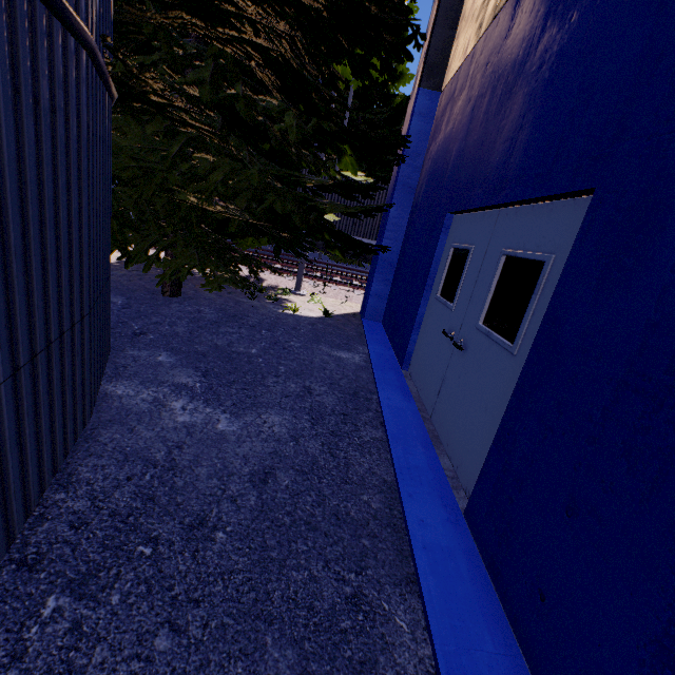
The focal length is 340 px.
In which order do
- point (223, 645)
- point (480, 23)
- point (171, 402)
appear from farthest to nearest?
point (480, 23) > point (171, 402) > point (223, 645)

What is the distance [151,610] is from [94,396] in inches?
81.5

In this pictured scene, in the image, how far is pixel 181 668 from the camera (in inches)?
60.2

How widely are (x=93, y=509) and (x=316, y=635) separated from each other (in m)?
1.58

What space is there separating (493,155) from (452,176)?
136 cm

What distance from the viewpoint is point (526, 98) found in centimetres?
312

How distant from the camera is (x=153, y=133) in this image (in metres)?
4.71

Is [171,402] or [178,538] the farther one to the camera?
[171,402]

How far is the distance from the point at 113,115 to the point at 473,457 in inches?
257

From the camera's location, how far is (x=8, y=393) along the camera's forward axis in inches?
66.6

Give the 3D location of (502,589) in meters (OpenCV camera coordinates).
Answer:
(1.03, 1.56, 2.10)

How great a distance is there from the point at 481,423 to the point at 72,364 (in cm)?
327

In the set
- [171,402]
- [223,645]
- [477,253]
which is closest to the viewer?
[223,645]

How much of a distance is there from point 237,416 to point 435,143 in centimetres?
623

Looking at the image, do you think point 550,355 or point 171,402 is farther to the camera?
point 171,402

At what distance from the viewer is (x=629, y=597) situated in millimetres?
1354

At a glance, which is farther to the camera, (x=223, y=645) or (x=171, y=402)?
(x=171, y=402)

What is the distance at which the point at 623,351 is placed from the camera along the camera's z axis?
1.60 m

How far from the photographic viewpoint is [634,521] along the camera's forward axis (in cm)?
139

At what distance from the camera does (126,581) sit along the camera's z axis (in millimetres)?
1813

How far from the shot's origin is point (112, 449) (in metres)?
2.68

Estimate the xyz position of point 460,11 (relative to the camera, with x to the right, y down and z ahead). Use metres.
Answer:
(2.39, -6.35, 6.56)

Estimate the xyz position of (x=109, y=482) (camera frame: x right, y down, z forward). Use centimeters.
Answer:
(-161, 102, 238)
